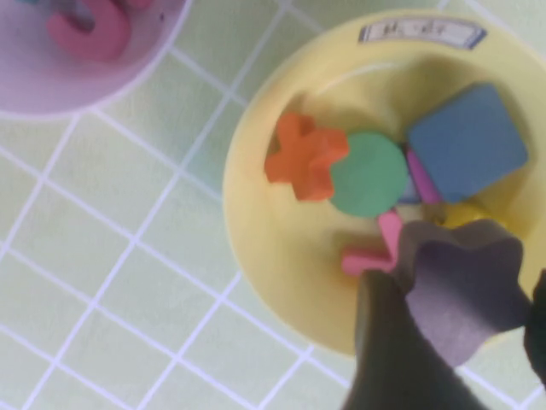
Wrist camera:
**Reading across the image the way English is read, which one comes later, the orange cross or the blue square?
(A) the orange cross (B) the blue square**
B

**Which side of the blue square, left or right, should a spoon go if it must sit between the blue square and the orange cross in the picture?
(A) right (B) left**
B

